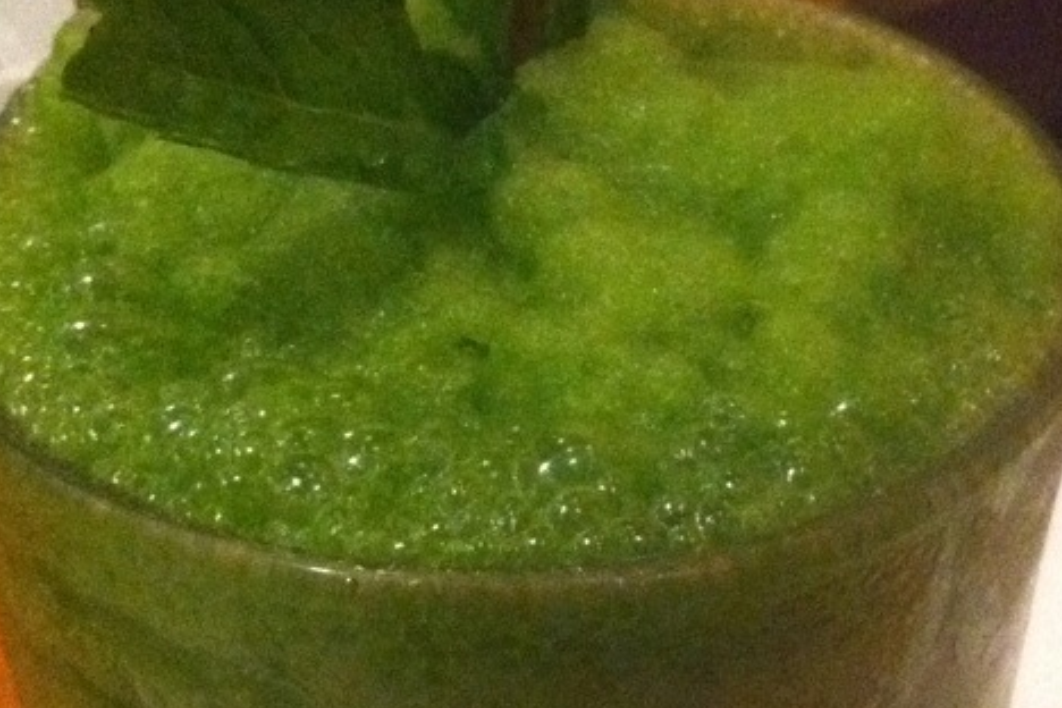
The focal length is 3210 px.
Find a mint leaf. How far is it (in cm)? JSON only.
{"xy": [273, 62], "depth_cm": 23.5}
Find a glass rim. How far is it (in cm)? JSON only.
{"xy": [629, 570], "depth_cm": 22.3}
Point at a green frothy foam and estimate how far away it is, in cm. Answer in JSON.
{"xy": [532, 309], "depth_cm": 23.4}
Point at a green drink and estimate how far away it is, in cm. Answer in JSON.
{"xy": [529, 700], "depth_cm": 22.9}
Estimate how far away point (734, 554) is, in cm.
22.5
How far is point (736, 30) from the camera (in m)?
0.28
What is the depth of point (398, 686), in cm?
22.9
